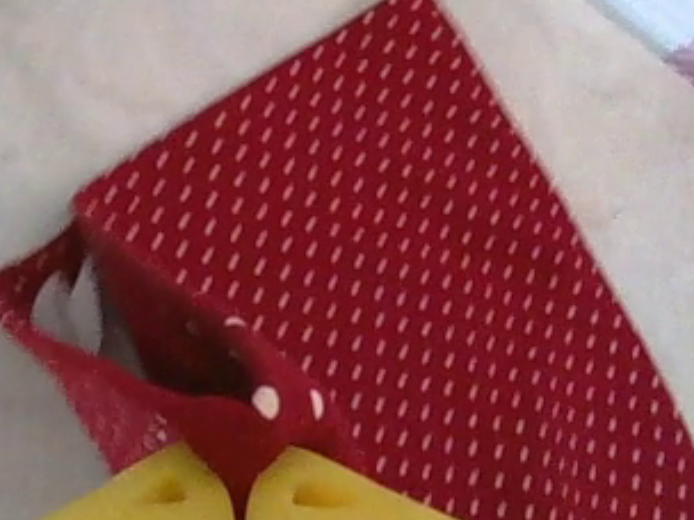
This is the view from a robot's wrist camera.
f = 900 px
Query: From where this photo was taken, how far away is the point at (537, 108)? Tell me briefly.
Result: Maybe 19.6 inches.
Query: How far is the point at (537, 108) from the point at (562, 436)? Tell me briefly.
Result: It comes to 6.9 inches.
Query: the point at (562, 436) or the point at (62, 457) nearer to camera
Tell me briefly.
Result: Closer: the point at (62, 457)
